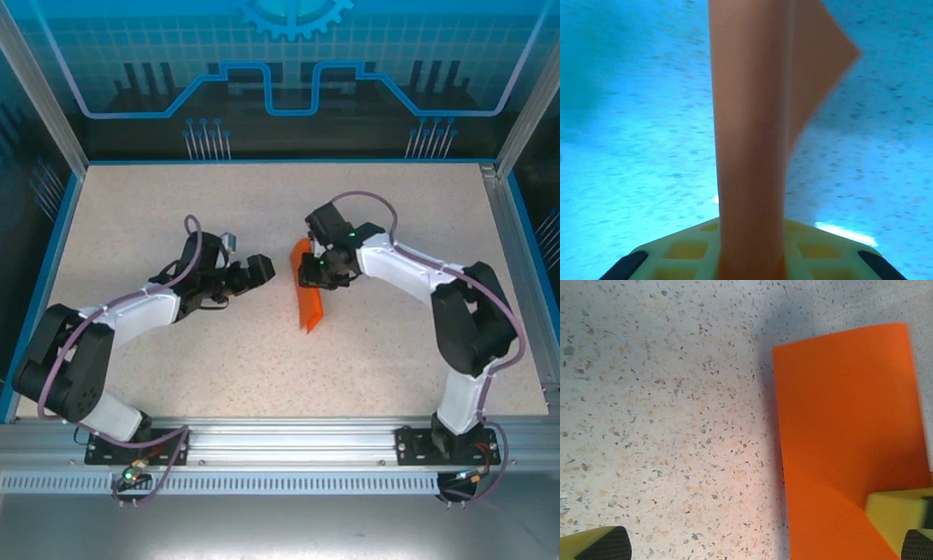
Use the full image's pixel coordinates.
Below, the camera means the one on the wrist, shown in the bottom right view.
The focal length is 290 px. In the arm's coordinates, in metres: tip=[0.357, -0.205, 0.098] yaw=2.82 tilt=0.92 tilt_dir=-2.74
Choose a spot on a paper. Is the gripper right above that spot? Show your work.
Paper: pixel (849, 423)
Spot straight below the gripper: (655, 508)
Error right in the image ~ 0.092 m
Error up in the image ~ 0.050 m
Image right, in the arm's axes = (cos(yaw), sin(yaw)) = (cos(2.82), sin(2.82)) = (-0.949, 0.316)
Image up, in the arm's axes = (-sin(yaw), cos(yaw)) = (-0.316, -0.949)
Move = error right * image right + error up * image up = 0.092 * (-0.949, 0.316) + 0.050 * (-0.316, -0.949) = (-0.103, -0.018) m
Target = tip + move = (0.357, -0.205) + (-0.103, -0.018) = (0.254, -0.223) m
Length of the move = sqrt((-0.103)**2 + (-0.018)**2) = 0.105 m
Lined up (within 0.02 m)? 0.105 >= 0.02, so no
